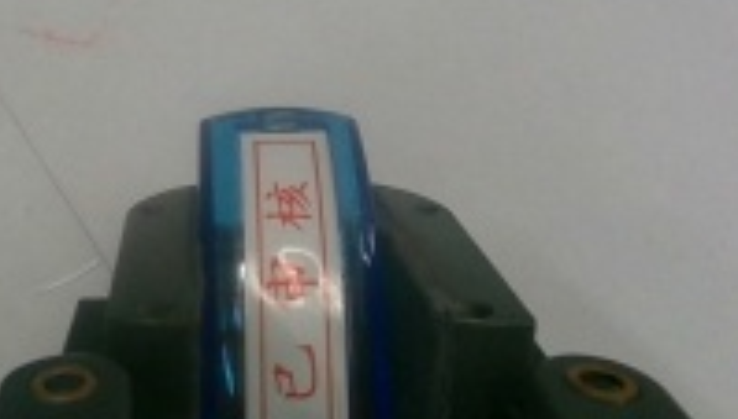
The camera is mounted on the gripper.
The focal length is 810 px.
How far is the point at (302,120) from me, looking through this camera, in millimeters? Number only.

95

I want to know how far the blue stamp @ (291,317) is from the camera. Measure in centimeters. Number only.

8.6

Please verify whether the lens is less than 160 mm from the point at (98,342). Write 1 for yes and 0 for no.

1

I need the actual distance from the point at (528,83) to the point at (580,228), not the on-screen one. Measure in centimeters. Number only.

3.5

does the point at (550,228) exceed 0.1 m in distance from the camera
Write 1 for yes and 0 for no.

1

